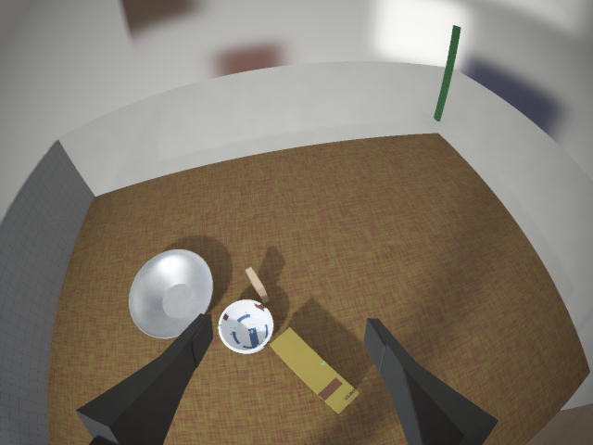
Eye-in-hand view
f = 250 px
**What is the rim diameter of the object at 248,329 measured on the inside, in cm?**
10 centimeters

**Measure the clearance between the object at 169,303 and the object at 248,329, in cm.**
3 centimeters

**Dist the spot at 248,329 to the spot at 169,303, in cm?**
21 centimeters

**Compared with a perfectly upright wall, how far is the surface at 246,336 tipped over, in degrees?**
90°

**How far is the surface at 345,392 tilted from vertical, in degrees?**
90°

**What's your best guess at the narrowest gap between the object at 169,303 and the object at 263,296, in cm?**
8 centimeters

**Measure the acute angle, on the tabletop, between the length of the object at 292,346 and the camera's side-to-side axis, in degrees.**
47°

